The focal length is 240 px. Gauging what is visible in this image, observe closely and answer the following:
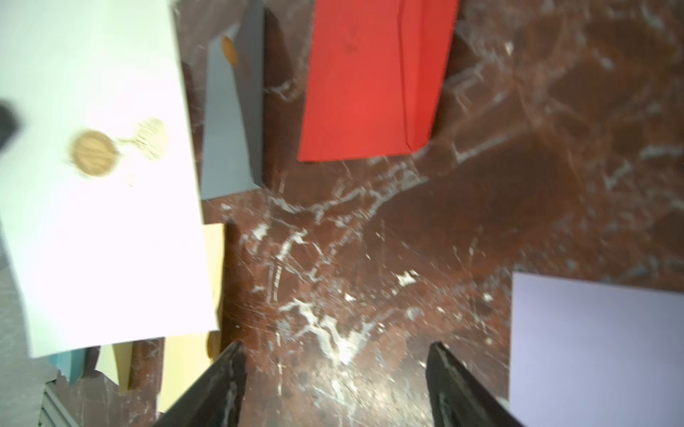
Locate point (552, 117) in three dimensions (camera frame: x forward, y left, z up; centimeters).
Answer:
(15.0, -13.6, 5.7)

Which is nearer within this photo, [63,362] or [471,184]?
[471,184]

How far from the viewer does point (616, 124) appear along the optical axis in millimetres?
136

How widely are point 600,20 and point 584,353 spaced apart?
0.595ft

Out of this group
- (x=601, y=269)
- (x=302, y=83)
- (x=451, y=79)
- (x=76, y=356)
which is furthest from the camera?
(x=76, y=356)

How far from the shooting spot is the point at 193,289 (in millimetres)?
157

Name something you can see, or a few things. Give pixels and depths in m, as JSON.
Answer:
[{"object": "white envelope", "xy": [104, 221], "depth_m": 0.145}]

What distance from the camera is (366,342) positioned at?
7.49 inches

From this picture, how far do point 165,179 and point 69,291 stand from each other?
88 millimetres

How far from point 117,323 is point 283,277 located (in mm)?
122

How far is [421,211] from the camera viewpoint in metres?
0.182

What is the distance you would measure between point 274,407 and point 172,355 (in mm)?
175

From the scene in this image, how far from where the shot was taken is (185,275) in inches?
6.12

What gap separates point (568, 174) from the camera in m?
0.143

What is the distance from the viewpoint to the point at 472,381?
0.237 feet

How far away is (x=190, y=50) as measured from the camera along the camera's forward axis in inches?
14.99

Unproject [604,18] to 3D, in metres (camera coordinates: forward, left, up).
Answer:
(0.143, -0.161, 0.110)

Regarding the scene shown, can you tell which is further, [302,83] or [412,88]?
[302,83]
